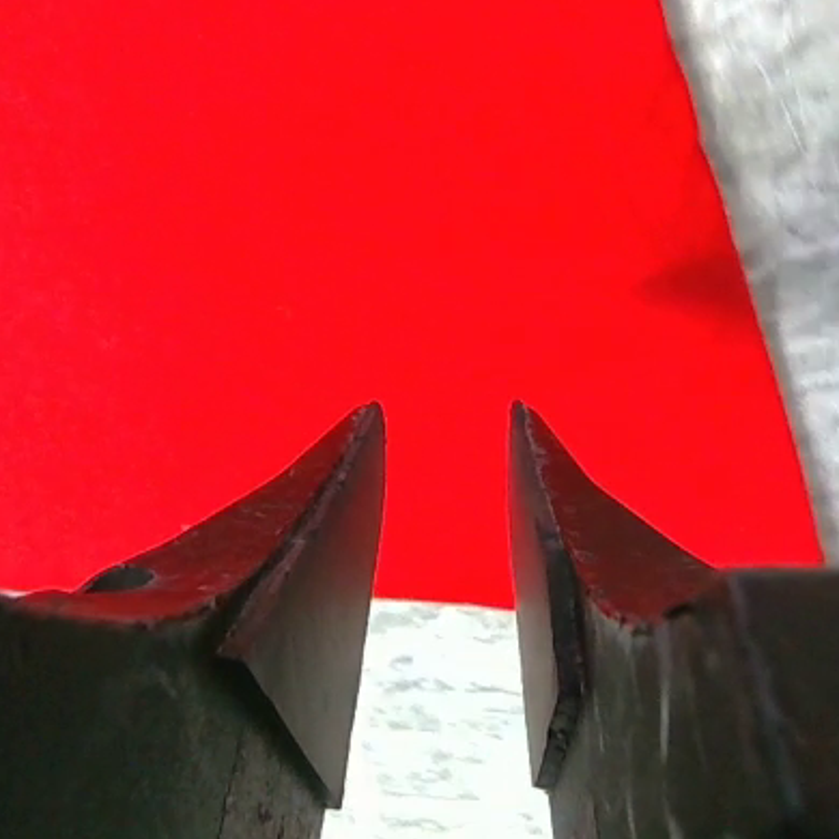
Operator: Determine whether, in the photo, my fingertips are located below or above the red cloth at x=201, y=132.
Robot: In the photo, the fingertips are below the red cloth at x=201, y=132.
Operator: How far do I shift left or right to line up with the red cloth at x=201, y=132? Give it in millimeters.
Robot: It's 59 millimeters left.
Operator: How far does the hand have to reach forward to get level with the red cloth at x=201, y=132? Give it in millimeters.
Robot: 79 millimeters.
